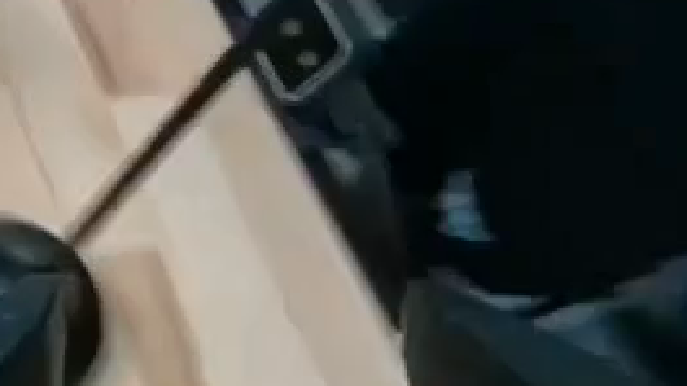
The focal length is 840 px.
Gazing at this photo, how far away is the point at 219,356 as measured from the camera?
320 mm

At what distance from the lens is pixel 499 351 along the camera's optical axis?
8.8 cm

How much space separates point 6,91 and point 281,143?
0.472 feet

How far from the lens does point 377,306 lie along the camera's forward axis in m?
0.40

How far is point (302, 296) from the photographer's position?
0.37m

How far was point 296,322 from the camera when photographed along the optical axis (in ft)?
1.17

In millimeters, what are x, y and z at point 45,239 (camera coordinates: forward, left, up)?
(271, 100, -16)

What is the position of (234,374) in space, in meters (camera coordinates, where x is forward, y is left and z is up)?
(0.320, 0.042, -0.069)

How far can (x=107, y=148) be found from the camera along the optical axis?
0.34 meters

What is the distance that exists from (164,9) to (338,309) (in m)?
0.17

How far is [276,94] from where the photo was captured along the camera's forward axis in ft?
1.37

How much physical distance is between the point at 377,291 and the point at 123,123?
14.2cm

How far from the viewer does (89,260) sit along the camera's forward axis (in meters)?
0.30

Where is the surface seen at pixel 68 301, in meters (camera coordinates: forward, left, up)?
(0.263, 0.089, -0.036)

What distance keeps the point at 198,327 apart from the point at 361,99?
5.70 inches

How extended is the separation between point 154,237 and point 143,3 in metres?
0.14

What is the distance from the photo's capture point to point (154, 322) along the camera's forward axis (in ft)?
1.00
